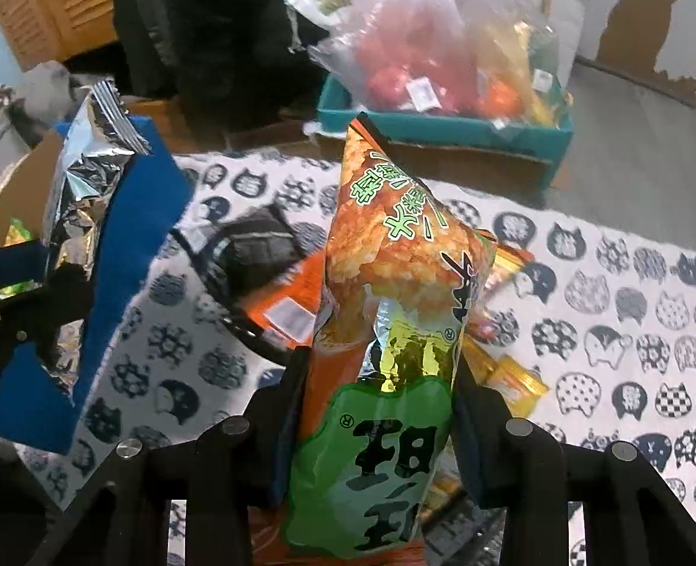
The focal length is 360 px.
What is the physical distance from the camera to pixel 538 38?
1.145 feet

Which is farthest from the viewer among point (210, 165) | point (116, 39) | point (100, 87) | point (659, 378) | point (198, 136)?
point (198, 136)

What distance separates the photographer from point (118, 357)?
0.274 meters

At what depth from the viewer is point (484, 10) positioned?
0.321m

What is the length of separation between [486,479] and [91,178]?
5.57 inches

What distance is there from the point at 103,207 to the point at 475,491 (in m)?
0.142

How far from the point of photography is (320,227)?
33.2 centimetres

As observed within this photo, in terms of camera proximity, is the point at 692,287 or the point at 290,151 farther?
the point at 290,151

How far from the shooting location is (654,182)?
777 millimetres

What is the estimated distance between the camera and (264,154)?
36.8cm

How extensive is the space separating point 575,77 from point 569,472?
154.7 centimetres

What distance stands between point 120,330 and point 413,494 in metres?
0.307

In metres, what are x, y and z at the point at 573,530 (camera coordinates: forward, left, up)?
(0.182, -0.158, -0.184)

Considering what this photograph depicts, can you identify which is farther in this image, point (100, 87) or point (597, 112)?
point (597, 112)

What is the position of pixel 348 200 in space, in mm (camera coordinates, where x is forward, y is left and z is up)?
(112, 0, 26)

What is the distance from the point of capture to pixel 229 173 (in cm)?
36.2

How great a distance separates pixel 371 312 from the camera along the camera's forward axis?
0.295 feet

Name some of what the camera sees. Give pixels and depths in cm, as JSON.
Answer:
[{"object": "counter", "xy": [599, 298], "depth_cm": 26.3}, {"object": "orange-green snack bag", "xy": [393, 357], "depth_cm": 8.5}]
